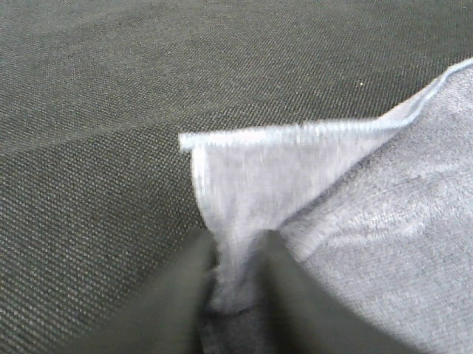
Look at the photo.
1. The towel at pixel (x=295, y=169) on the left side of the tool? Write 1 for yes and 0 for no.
0
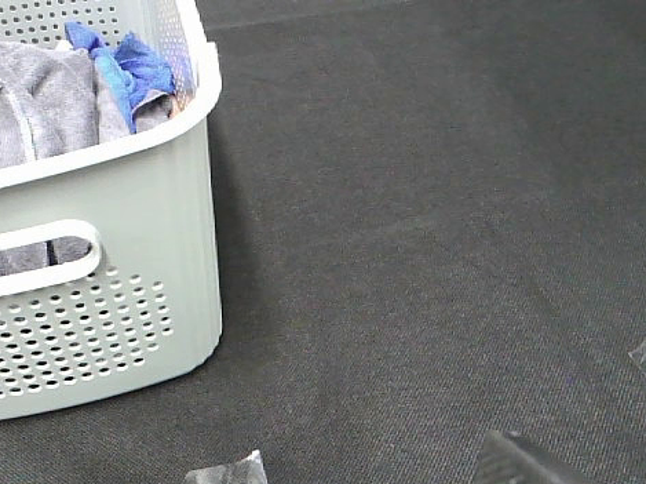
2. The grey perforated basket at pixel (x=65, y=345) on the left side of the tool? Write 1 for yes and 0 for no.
1
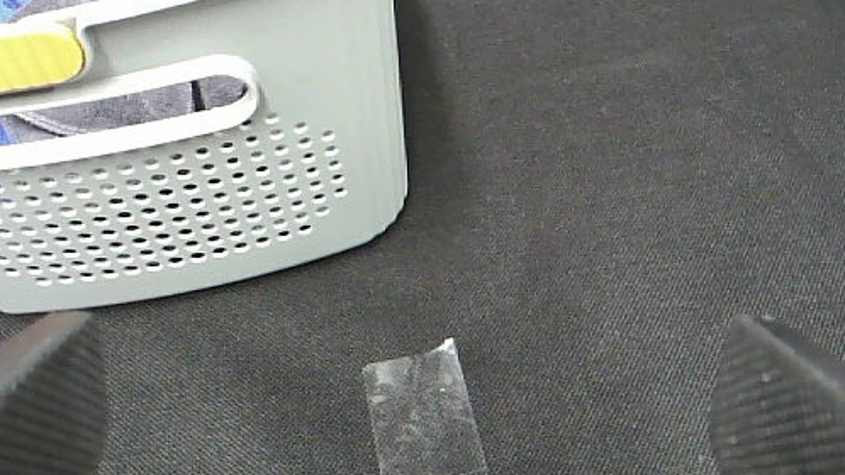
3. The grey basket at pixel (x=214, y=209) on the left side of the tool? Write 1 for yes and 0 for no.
1
